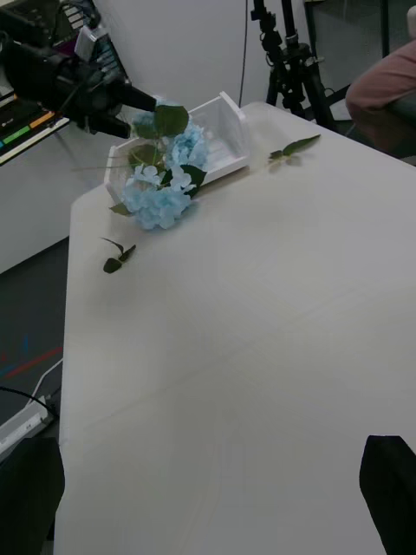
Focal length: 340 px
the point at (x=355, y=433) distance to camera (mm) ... 355
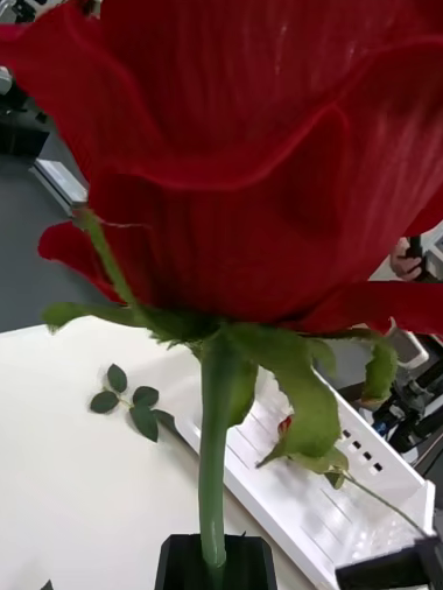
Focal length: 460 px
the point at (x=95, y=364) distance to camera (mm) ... 651
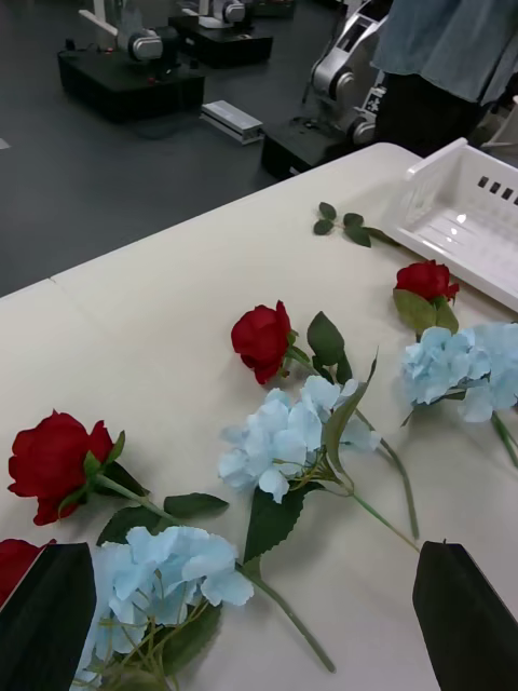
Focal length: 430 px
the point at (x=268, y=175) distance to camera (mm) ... 2372
